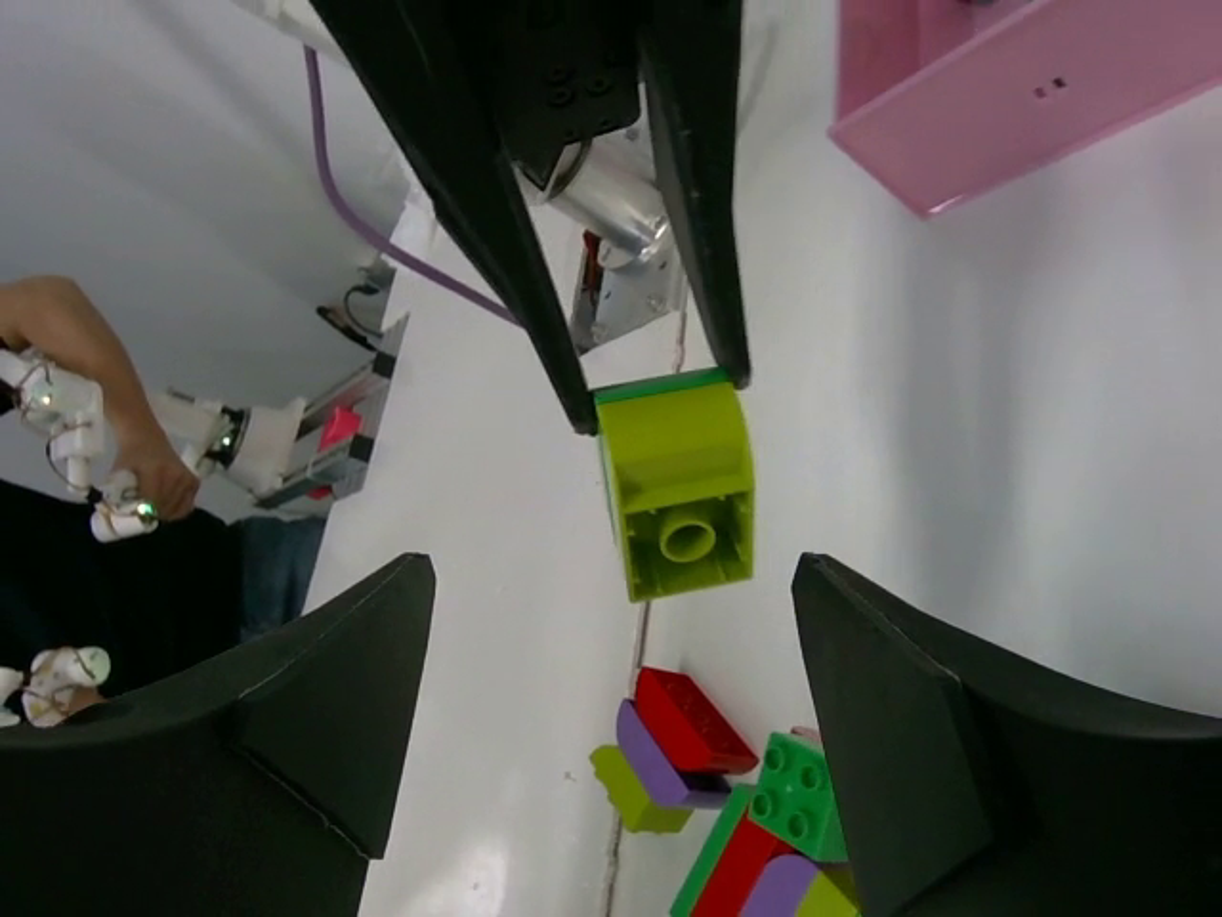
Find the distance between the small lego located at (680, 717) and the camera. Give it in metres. It's 0.337 m away.
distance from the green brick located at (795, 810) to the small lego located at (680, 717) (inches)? About 3.9 in, straight-line.
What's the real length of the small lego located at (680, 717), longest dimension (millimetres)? Somewhere around 62 mm.
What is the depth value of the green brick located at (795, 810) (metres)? About 0.243 m.
